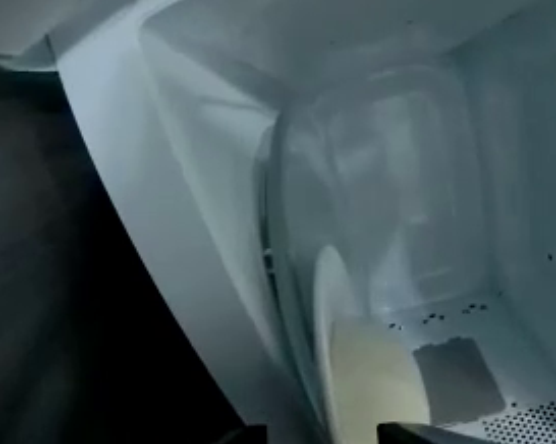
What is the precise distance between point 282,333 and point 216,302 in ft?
0.113

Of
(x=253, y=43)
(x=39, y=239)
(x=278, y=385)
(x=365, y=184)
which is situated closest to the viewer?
(x=39, y=239)

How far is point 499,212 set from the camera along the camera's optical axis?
11.04 inches

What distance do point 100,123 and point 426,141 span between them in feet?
1.021

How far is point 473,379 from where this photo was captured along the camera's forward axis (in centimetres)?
21.9

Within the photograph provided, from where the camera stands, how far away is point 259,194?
0.147 metres

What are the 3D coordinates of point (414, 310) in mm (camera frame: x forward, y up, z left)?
(349, -109, -170)

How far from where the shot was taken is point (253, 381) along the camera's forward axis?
0.108m

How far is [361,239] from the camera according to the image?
356mm

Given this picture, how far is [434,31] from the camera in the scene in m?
0.209

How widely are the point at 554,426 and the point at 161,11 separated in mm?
319

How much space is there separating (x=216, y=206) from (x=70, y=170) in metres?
0.057

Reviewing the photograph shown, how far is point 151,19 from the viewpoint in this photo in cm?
8.0

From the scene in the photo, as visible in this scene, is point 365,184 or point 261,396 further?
point 365,184

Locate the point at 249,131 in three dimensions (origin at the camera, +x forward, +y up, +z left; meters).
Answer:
(0.156, 0.046, 0.015)

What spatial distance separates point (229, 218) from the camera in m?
0.111

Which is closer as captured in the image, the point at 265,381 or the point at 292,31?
the point at 265,381

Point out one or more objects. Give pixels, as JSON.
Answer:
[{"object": "white plate", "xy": [339, 349]}]
